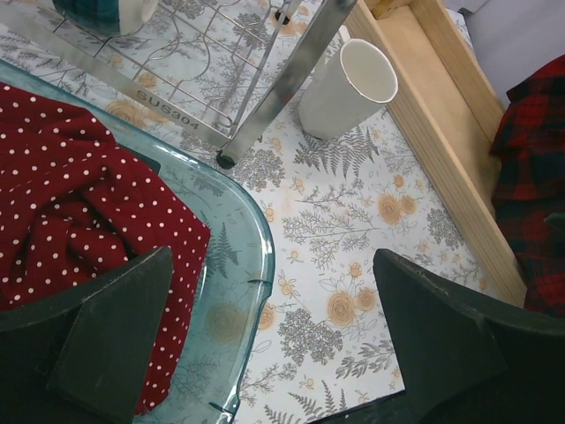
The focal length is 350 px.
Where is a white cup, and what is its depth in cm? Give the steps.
Position in the image: (336, 101)
Edges: (304, 130), (385, 55)
Size in pixels = √((385 - 304)² + (130 - 55)²) = 110 px
True size ≈ 13.0 cm
Distance = focal length × true size / size in pixels = 350 × 13.0 / 110 = 41.4 cm
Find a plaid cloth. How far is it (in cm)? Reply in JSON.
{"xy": [528, 145], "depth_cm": 54.2}
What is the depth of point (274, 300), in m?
0.382
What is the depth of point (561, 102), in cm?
53.7
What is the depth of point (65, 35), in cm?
35.4
